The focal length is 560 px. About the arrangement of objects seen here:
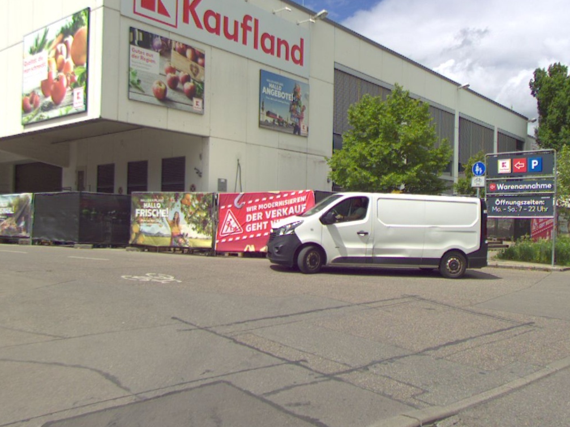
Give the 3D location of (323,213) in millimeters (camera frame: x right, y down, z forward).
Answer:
(882, 2, 12956)

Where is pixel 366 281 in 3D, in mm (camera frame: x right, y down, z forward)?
(1681, 1345, 11598)

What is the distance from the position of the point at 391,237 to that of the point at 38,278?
299 inches

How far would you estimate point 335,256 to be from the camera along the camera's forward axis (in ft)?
42.7

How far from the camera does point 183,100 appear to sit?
71.9ft

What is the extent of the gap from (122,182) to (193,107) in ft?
22.7

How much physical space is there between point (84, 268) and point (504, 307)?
8.08 m

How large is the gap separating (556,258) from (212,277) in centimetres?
1073

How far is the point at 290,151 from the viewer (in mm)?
27018

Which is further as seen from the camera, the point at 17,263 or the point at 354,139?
the point at 354,139

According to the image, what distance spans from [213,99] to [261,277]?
522 inches

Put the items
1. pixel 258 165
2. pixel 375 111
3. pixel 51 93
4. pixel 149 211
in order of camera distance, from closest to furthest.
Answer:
pixel 149 211 < pixel 51 93 < pixel 375 111 < pixel 258 165

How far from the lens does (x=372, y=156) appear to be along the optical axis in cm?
2239

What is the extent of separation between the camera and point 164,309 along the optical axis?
788 centimetres

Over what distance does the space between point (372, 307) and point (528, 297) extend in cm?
366

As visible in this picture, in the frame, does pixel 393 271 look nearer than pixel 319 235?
No

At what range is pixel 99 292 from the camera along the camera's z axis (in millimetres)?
8930

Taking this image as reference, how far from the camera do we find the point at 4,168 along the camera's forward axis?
3678 centimetres

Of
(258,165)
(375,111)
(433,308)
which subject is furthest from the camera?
(258,165)

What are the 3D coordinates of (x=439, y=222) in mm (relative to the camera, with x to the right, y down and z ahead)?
(3665, 207, 13303)

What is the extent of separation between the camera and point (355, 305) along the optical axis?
29.1ft

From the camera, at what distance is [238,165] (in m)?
24.4

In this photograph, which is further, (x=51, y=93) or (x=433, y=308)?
(x=51, y=93)
